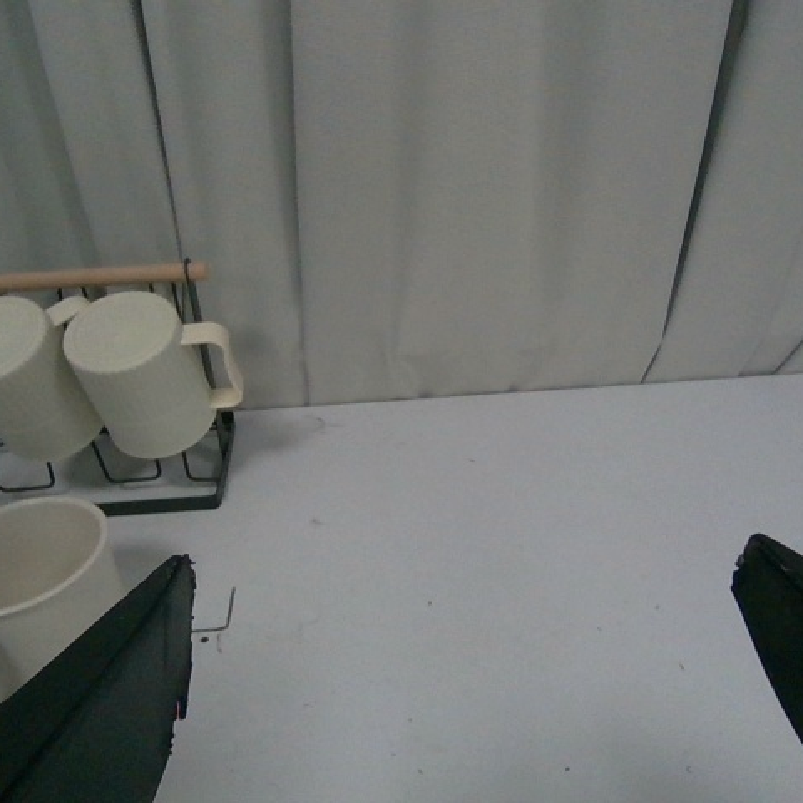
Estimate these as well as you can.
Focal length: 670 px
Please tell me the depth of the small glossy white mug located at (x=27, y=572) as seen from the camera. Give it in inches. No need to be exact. Looks like 16in.
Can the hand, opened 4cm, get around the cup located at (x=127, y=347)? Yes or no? no
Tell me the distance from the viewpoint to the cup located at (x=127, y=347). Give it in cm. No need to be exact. It's roughly 42cm from the lens.
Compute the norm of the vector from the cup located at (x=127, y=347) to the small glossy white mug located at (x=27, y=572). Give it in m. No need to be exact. Roughly 0.15m.
